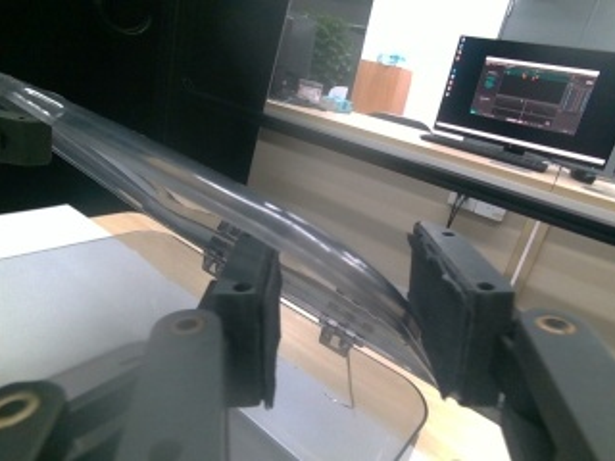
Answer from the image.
Operator: Please tell me the depth of the spot at pixel (502,246) as seen from the camera.
Robot: 4.2 feet.
Operator: Which would the camera see as farther away: the spot at pixel (427,60) or the spot at pixel (589,427)?
Robot: The spot at pixel (427,60).
Operator: Checking: how far is the spot at pixel (393,33) from my camera right now?
Robot: 13.1 feet.
